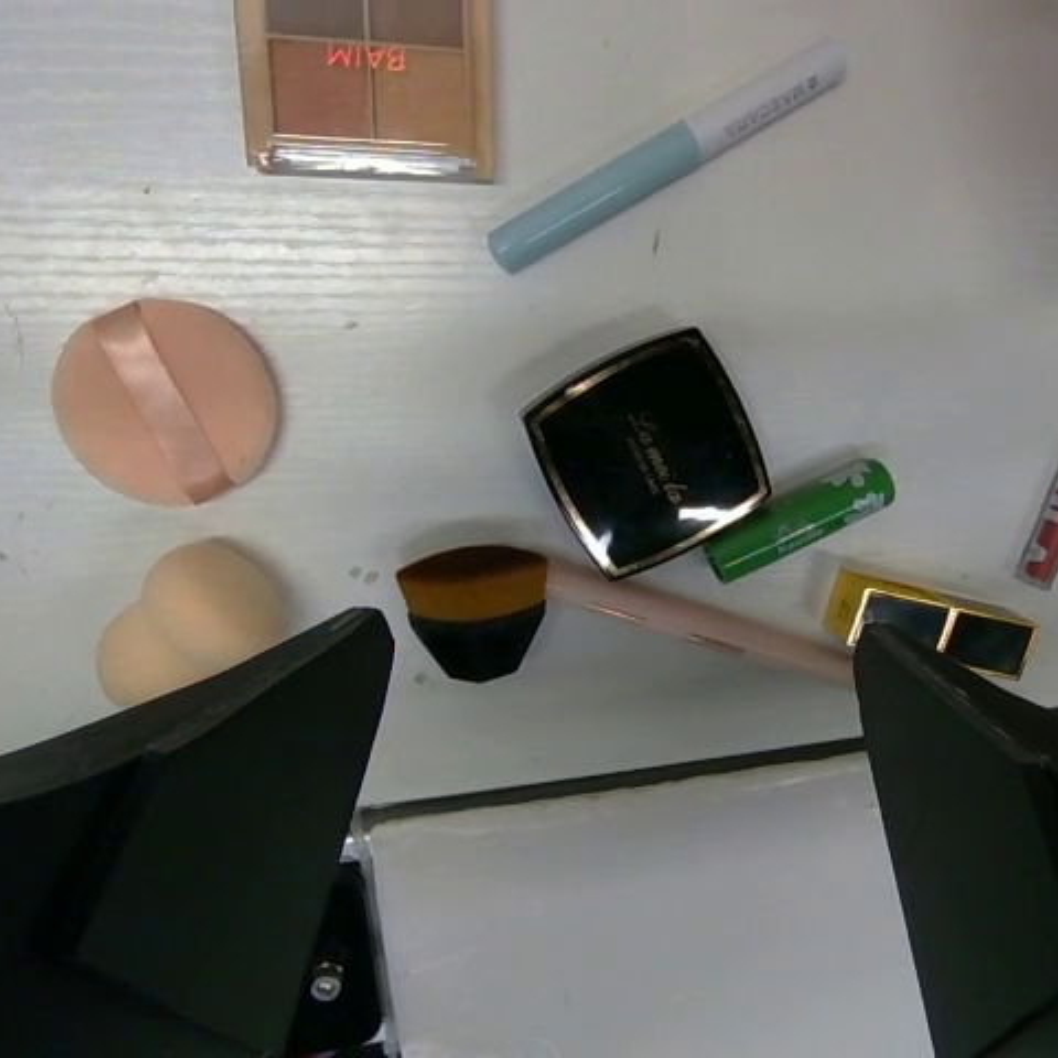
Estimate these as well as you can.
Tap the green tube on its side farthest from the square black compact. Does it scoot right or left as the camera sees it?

left

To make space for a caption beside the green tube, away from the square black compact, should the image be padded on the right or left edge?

right

